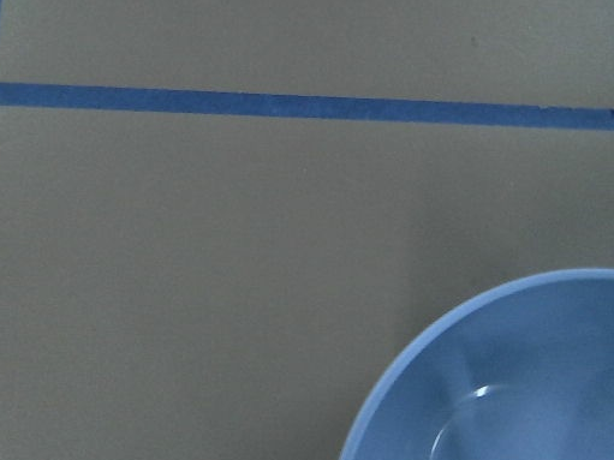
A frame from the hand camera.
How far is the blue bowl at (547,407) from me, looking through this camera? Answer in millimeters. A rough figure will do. ~204 mm
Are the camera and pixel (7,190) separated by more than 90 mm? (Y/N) Y
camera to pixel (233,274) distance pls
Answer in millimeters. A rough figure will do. ~216 mm
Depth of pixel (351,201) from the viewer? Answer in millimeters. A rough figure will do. ~222 mm
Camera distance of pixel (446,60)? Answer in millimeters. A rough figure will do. ~231 mm
